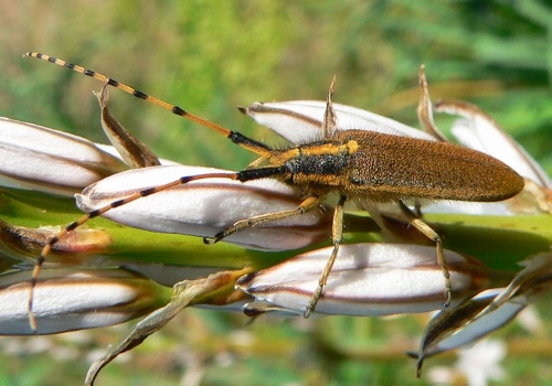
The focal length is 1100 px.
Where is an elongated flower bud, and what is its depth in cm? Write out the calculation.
Position in the image: (208, 207)
Edges: (84, 190), (329, 223)
Span in the image = sqrt((329 - 84)**2 + (223 - 190)**2) = 247 px
Actual span ~ 1.5 cm
Distance from the camera = focal length * actual span / span in the image = 1100 * 1.5 / 247 = 6.7 cm
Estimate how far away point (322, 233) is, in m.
0.07
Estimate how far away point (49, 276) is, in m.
0.07
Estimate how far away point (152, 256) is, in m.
0.07
